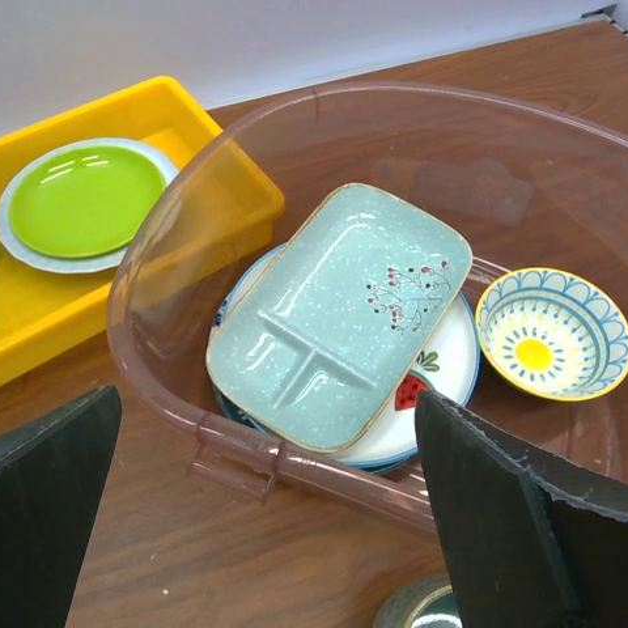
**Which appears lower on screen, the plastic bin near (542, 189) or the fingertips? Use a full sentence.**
In the picture, the fingertips appear lower than the plastic bin near (542, 189).

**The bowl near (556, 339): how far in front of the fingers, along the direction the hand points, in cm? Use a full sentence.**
For the fingertips to be even with the bowl near (556, 339), the arm must advance 20.4 cm.

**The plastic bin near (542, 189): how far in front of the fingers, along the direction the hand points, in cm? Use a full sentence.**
For the fingertips to be even with the plastic bin near (542, 189), the arm must advance 28.9 cm.

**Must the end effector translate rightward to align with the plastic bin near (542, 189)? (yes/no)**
yes

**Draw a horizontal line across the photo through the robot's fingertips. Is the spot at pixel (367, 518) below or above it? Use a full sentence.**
In the photo, the spot at pixel (367, 518) is below the robot's fingertips.

